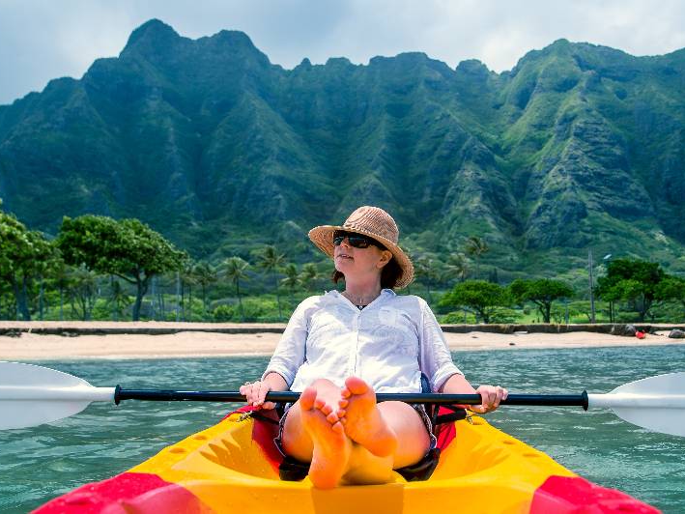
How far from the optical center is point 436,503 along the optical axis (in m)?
2.42

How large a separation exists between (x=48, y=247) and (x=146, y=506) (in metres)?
41.0

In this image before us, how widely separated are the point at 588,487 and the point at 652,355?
23098 mm

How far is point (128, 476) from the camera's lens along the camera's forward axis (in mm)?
2319

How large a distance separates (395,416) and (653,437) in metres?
5.05

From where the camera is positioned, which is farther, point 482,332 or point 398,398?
point 482,332

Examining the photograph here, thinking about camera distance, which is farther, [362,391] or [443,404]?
[443,404]

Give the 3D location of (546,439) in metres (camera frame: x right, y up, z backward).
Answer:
(2.05, -1.83, -6.56)

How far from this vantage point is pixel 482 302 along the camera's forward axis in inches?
2232

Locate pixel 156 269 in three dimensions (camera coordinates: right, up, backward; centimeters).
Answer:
(-1291, -85, -4659)

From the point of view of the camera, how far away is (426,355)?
10.8 ft

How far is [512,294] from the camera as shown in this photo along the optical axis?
57339 millimetres

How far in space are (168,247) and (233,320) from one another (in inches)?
929

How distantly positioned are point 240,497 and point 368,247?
141 centimetres

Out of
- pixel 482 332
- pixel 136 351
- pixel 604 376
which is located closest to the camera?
pixel 604 376

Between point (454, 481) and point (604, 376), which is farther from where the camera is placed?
point (604, 376)

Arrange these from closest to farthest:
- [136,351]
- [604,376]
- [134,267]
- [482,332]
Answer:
[604,376], [136,351], [482,332], [134,267]

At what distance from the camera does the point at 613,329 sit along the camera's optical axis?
35.5 metres

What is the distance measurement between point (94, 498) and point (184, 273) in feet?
223

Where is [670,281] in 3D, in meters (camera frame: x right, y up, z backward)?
(27.40, -2.06, -54.10)

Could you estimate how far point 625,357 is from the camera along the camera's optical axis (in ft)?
70.0

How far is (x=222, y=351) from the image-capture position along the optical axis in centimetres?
2532

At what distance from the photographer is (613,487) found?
467 centimetres
